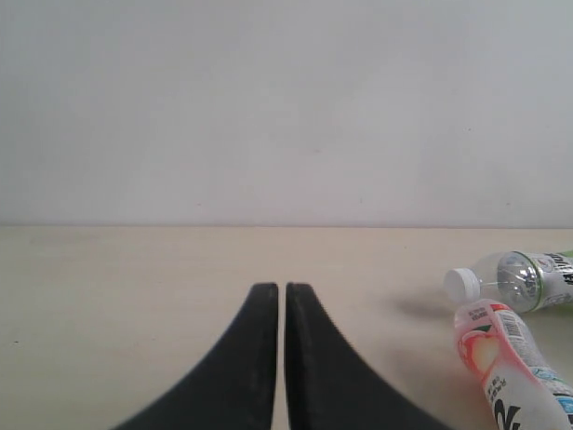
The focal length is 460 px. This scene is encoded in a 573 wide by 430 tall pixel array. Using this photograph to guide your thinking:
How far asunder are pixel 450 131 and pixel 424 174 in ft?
0.25

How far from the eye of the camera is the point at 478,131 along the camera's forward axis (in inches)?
27.60

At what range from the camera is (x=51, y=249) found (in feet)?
2.02

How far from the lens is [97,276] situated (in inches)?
22.13

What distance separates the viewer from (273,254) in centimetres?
63.9

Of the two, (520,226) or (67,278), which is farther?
(520,226)

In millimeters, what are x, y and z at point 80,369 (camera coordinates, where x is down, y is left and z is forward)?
(138, 184, 419)

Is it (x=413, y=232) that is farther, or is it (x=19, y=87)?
(x=413, y=232)

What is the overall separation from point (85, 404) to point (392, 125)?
525 millimetres

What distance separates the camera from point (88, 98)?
62.4 cm

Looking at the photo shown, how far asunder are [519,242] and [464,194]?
10.7 centimetres

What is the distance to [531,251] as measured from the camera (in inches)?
27.45

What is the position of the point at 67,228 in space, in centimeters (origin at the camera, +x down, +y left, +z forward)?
(2.0, 32.4, 68.2)

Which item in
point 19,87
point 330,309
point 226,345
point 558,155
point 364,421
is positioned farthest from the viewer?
point 558,155

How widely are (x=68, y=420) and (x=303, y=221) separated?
44.6cm

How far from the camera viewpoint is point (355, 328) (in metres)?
0.50

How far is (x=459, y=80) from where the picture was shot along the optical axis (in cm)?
66.2

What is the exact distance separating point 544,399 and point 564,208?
59.3cm

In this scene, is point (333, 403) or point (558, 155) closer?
point (333, 403)

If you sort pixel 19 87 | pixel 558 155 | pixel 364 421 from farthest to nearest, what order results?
pixel 558 155 > pixel 19 87 > pixel 364 421

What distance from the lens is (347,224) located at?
0.75m

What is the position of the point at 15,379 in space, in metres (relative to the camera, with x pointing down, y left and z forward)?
(0.141, 0.234, 0.403)

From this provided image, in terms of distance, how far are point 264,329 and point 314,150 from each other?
60.9 centimetres
